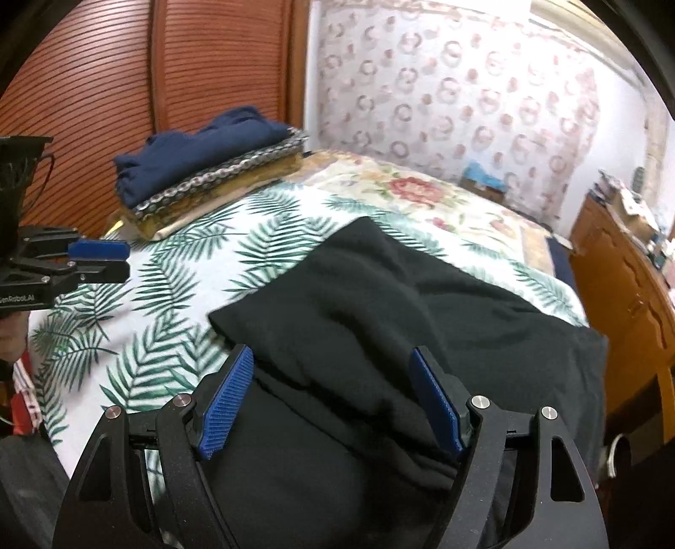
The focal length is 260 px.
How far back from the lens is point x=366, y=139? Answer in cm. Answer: 189.9 centimeters.
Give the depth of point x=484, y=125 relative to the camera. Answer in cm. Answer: 137.7 centimeters.
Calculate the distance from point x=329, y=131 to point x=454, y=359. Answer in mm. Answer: 2282 millimeters.
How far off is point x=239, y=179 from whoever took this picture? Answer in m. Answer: 0.339 meters.
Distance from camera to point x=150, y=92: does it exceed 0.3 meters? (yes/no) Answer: Yes.
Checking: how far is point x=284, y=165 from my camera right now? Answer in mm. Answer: 397 millimeters.
